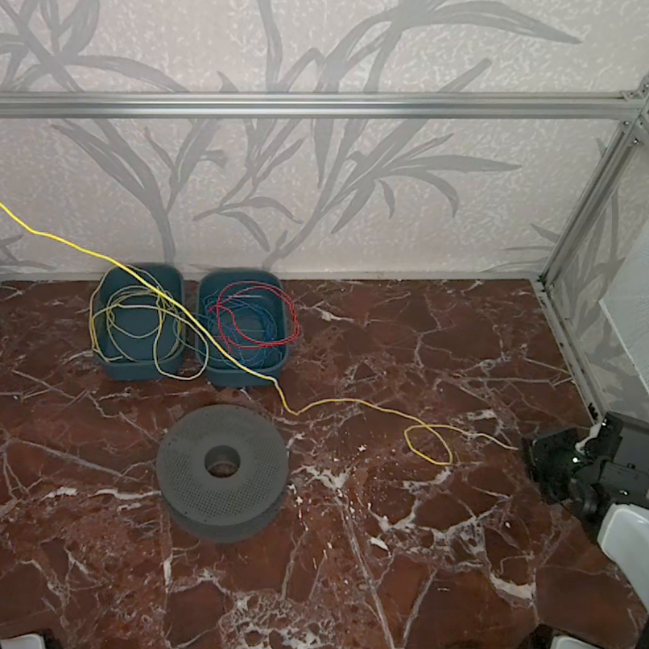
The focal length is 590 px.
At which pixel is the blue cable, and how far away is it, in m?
(248, 325), 1.165 m
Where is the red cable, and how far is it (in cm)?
(223, 309), 106.3 cm
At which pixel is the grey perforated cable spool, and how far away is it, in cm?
(222, 469), 96.0 cm
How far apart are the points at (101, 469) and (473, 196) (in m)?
0.849
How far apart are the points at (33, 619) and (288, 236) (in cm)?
80.7
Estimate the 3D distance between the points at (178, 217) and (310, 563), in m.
0.681
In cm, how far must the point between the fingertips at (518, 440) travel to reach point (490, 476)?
9.2
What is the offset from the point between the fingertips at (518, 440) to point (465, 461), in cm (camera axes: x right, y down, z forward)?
-5.6, 4.9, 7.0
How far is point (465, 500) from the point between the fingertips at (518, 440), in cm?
12.6
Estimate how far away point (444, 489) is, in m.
0.947
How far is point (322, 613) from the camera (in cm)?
82.3
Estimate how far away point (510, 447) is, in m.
0.892
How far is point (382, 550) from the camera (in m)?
0.884
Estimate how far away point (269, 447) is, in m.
0.913
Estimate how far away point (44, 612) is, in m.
0.827
